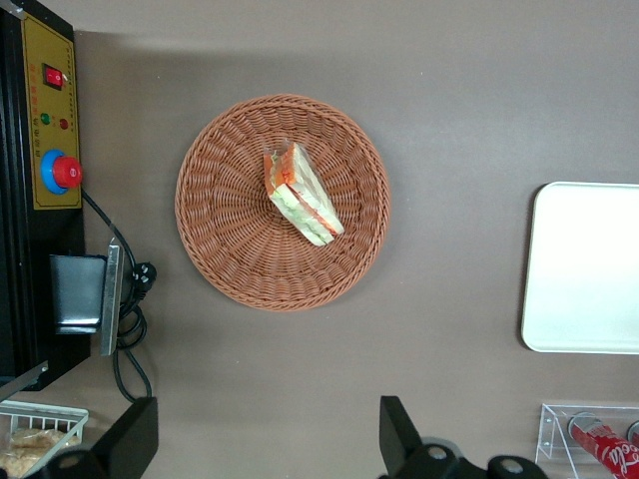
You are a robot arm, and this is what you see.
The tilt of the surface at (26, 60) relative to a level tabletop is 85°.
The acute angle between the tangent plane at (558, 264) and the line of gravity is 89°.
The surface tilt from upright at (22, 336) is 26°.
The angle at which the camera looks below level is 84°.
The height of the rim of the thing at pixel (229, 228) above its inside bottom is 4.1 centimeters.
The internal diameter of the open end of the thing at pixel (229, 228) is 27.4 centimeters.
